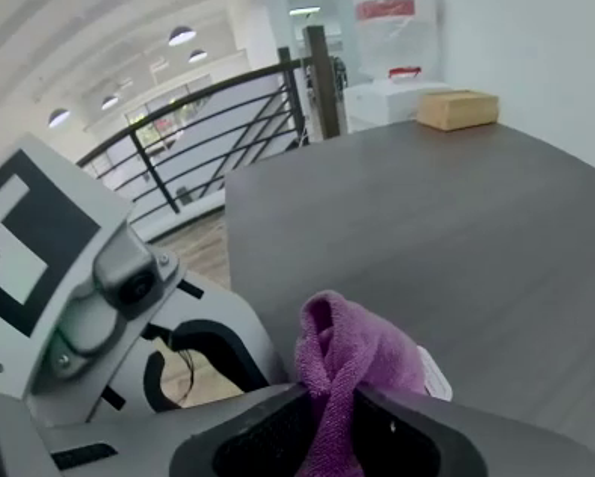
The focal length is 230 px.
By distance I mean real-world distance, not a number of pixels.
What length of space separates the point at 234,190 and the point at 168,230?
7.651 ft

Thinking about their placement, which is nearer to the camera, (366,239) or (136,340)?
(136,340)

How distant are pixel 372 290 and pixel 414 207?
156 millimetres

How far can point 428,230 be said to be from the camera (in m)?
0.257

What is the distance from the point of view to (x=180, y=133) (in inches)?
88.93

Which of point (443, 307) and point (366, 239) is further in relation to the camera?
point (366, 239)

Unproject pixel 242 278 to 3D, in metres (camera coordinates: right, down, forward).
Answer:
(-0.069, 0.049, 0.280)

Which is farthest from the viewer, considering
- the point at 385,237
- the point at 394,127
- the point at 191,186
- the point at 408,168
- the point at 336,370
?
the point at 191,186

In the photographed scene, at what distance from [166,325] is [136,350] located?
2.0 cm

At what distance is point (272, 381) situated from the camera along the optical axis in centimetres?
11.7

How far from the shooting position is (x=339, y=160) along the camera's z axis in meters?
0.477

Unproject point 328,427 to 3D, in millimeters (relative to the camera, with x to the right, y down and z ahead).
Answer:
(12, 85, 81)

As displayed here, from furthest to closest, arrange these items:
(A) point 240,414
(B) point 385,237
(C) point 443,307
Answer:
(B) point 385,237 → (C) point 443,307 → (A) point 240,414

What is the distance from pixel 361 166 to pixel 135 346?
43.8cm

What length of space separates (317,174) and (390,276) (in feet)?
0.948

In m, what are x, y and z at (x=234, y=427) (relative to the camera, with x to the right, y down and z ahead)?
(-0.023, 0.061, 0.059)

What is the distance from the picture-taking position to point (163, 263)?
0.122m

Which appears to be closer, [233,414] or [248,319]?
[233,414]

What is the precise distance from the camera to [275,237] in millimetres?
324

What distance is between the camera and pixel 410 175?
0.364 metres

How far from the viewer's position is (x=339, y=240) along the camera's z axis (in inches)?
11.18

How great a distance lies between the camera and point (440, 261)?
8.50 inches

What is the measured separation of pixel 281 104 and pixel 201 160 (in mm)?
1053
